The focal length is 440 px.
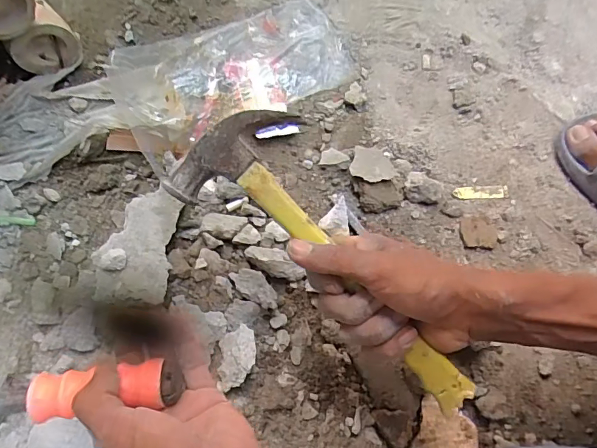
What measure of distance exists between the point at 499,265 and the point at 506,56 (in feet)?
0.911

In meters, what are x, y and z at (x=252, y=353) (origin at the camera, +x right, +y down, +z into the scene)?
(-0.041, 0.116, 0.389)

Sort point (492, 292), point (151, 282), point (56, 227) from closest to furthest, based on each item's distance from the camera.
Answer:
point (492, 292) → point (151, 282) → point (56, 227)

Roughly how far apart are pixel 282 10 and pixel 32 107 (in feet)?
1.053

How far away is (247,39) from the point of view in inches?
20.94

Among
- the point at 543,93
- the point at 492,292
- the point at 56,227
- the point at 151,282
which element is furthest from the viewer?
the point at 543,93

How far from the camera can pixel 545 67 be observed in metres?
0.557

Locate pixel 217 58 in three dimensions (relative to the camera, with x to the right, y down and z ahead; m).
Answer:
(-0.095, -0.195, 0.513)

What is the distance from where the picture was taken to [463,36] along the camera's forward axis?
0.565 m

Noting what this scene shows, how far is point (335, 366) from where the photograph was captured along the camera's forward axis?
0.417m

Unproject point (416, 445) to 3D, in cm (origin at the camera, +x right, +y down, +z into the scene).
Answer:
(10.3, 19.4, 38.3)

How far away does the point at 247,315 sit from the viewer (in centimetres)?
41.8

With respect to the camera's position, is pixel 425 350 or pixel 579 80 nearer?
pixel 425 350

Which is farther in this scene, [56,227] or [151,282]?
[56,227]

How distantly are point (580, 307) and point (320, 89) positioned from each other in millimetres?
361

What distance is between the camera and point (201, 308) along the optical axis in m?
0.428

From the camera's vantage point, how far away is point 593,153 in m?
0.490

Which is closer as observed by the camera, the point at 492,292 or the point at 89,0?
the point at 492,292

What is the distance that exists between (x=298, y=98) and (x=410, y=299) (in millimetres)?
319

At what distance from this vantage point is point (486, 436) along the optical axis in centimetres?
41.4

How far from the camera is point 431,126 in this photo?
1.743 ft

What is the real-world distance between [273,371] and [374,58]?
0.403 m

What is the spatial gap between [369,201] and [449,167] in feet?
0.377
